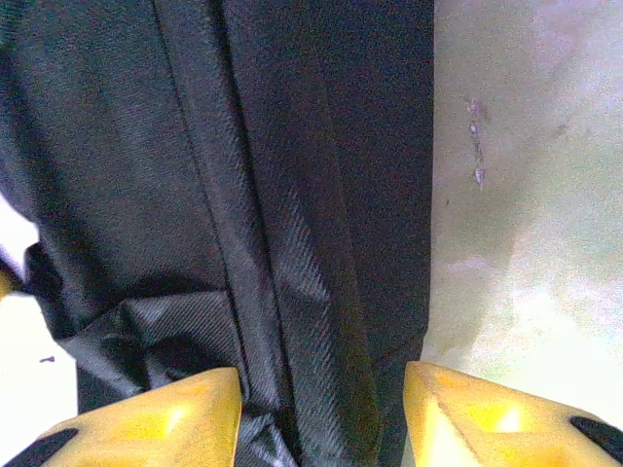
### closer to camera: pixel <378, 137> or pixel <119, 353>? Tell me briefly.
Comparing pixel <378, 137> with pixel <119, 353>, the nearer to the camera is pixel <378, 137>.

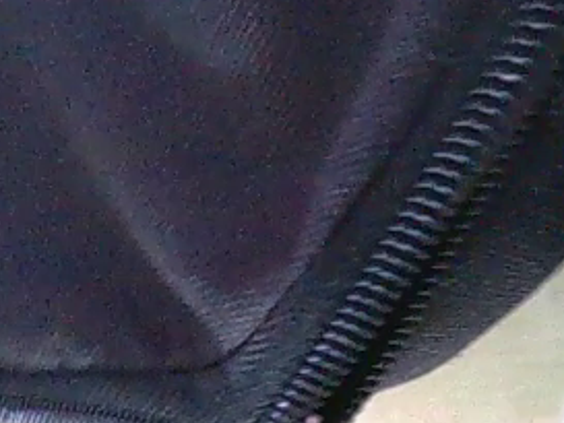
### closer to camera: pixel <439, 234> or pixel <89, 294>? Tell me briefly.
Comparing pixel <439, 234> with pixel <89, 294>, the nearer to the camera is pixel <439, 234>.

